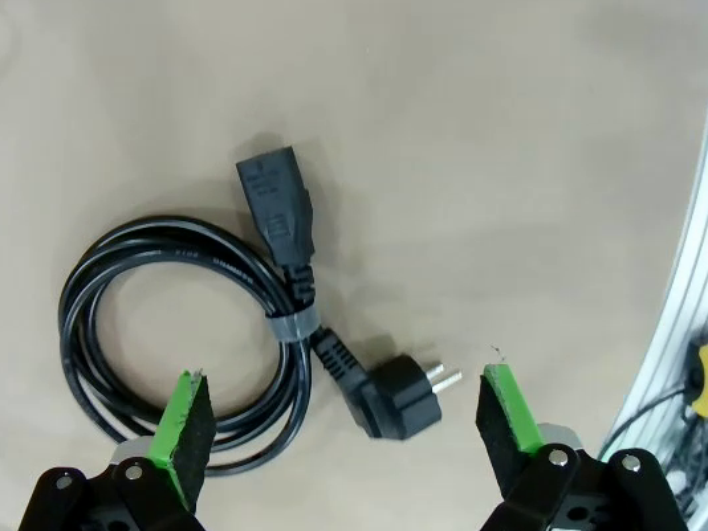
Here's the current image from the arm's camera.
(1) Judging from the image, how far is the block connector at (275, 200) from the round-pin plug at (398, 395)?
Solution: 0.098 meters
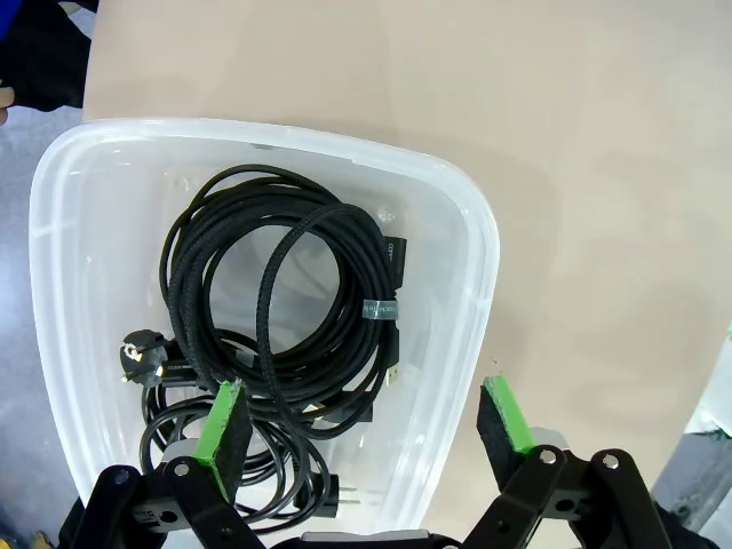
(2) Judging from the image, how far is the spot at (612, 221) from the spot at (434, 296)?
Solution: 0.148 meters
